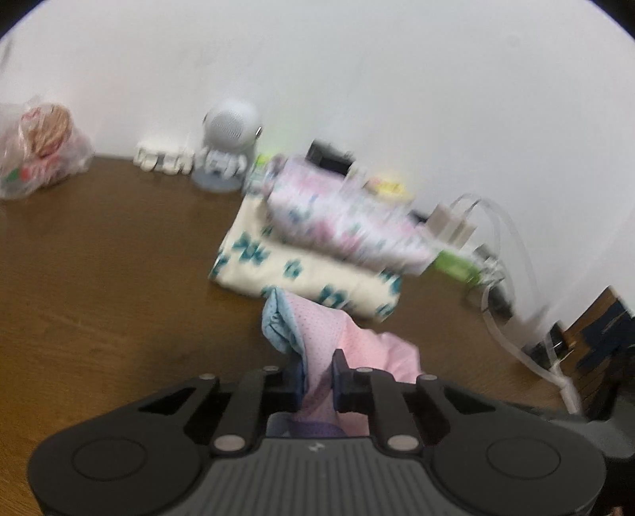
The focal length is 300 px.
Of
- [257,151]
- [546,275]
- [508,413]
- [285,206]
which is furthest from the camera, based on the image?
[546,275]

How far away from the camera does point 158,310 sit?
0.692 ft

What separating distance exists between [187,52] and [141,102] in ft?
0.350

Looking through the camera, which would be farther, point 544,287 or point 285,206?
point 544,287

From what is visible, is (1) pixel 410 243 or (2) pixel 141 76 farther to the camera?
(2) pixel 141 76

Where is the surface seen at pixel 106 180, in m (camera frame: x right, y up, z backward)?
(-0.289, 0.147, -0.310)

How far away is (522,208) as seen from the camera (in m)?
0.570

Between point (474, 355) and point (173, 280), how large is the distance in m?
0.349

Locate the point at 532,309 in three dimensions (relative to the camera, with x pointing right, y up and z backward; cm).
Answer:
(78.8, -7.9, -87.0)

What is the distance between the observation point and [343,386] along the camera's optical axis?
0.104m

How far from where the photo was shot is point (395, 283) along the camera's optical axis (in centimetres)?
26.4

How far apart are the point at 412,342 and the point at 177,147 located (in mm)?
433

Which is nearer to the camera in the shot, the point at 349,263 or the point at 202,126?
the point at 349,263

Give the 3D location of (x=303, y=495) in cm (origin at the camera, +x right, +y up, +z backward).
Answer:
(-0.2, -3.6, -4.2)

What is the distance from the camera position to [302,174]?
24.3 centimetres

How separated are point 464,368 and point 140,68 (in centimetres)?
61.1

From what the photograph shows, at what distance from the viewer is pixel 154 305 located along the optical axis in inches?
8.42

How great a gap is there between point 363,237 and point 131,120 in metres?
0.423

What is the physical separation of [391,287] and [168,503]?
0.247 m

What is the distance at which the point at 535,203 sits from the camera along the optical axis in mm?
559

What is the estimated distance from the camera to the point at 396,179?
501 mm

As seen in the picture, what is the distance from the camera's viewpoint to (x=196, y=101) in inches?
14.00

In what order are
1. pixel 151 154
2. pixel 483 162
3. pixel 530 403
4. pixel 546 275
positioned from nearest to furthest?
pixel 530 403, pixel 151 154, pixel 483 162, pixel 546 275
